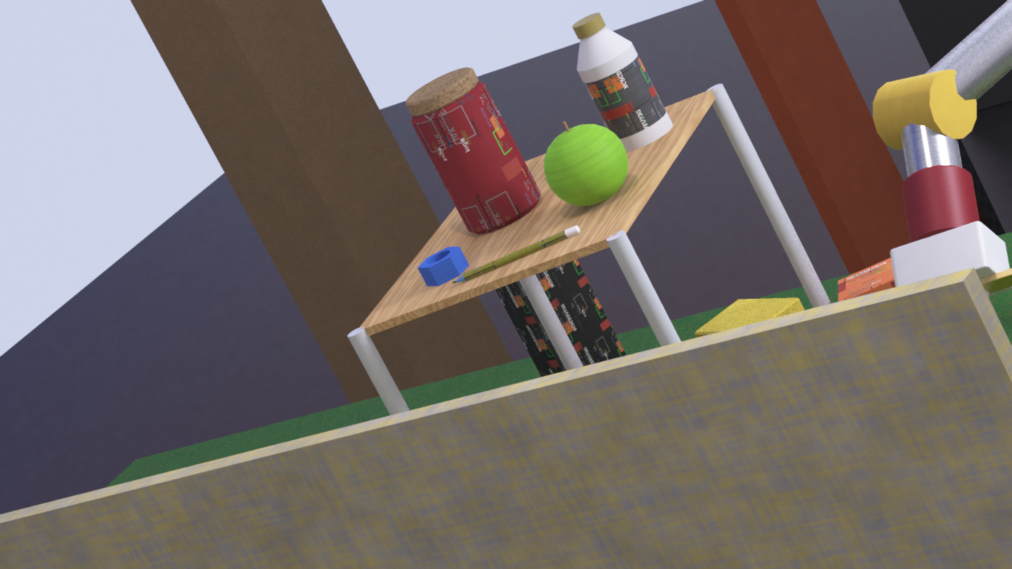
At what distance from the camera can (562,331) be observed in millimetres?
3270

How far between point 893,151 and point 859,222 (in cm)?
110.6

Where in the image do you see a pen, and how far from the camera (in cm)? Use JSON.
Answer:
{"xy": [518, 254], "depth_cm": 286.9}

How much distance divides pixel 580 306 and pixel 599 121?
4.243 meters

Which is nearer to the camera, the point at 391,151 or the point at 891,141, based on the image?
the point at 891,141

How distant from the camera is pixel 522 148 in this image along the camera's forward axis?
772.5cm

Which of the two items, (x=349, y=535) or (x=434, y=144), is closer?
(x=349, y=535)

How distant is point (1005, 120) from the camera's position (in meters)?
6.042

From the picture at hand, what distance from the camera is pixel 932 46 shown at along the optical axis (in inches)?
242.32

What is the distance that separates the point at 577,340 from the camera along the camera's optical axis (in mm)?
3373

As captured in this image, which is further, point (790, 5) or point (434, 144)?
point (790, 5)

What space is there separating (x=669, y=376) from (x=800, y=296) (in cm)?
115.8

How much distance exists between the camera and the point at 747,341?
2.222 m

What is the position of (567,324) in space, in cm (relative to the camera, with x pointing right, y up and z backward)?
(6.6, -4.3, -336.6)

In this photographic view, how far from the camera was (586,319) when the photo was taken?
133.16 inches

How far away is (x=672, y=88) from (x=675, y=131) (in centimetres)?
454.7

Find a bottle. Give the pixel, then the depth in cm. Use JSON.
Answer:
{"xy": [619, 84], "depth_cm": 301.1}

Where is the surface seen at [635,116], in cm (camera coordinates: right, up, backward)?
(12.5, 16.2, -302.0)

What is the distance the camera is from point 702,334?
10.925ft
